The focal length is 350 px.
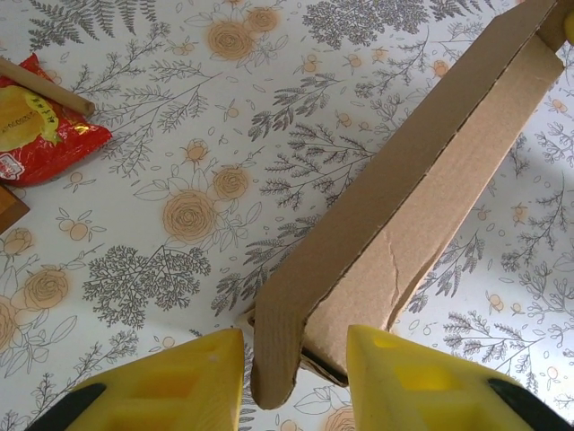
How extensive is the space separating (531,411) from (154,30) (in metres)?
0.361

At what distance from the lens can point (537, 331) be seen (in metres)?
0.286

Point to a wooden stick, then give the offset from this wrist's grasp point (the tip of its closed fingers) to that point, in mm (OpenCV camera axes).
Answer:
[45,85], offset (-181, -130, 160)

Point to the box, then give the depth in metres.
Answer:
(421,180), 0.130 metres

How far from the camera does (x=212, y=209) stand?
271 millimetres

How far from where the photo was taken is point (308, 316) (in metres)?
0.099

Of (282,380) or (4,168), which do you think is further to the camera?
(4,168)

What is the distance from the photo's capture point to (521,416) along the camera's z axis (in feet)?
0.176

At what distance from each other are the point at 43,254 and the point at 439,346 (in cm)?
29.8

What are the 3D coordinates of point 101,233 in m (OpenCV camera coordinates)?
(-0.136, 0.012, 0.251)

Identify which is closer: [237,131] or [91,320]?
[91,320]

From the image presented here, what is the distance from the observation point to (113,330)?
0.766 feet

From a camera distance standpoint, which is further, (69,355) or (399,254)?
(69,355)

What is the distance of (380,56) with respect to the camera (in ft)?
1.140

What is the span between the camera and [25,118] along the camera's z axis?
241 mm

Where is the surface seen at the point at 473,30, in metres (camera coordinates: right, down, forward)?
(0.203, -0.204, 0.382)

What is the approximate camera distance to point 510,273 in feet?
0.978

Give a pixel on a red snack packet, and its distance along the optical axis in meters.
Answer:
[40, 117], 0.243 meters

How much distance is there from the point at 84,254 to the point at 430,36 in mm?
386
